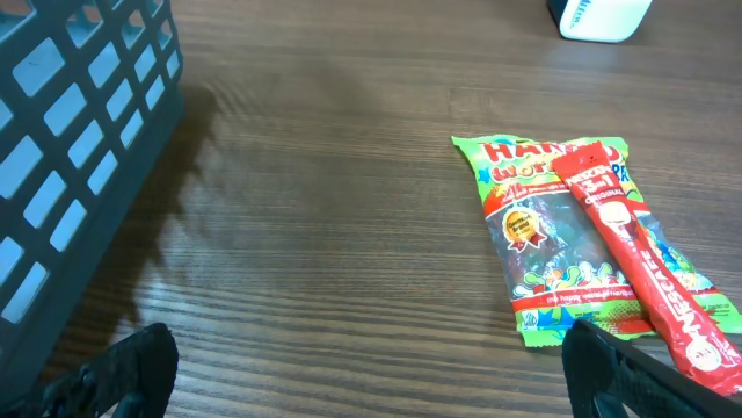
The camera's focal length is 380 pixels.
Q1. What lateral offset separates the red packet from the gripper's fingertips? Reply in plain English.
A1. Approximately 0.175 m to the right.

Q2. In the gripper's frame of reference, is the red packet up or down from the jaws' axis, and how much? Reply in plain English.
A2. Go 0.082 m down.

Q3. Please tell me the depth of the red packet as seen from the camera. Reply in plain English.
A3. Somewhere near 0.193 m.

